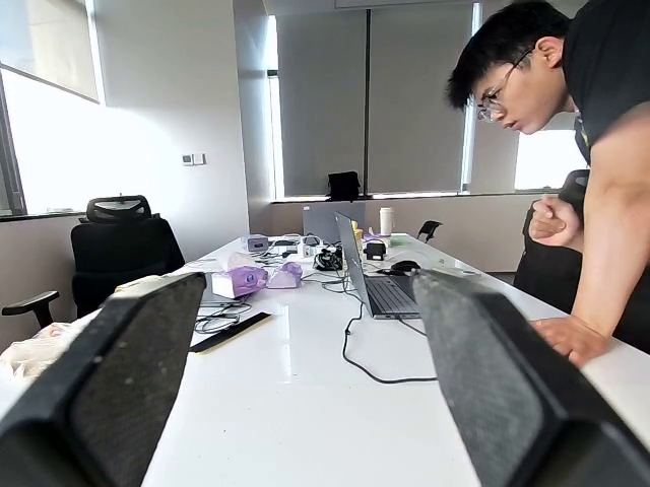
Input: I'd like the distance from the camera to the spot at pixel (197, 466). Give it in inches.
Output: 13.0 in
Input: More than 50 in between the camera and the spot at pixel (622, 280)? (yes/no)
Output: no
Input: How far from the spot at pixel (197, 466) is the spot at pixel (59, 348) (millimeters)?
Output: 362 mm
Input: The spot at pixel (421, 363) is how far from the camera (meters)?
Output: 0.509 m
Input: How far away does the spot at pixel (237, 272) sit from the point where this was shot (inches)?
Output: 31.7 in
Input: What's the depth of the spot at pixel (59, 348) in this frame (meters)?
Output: 0.515 m
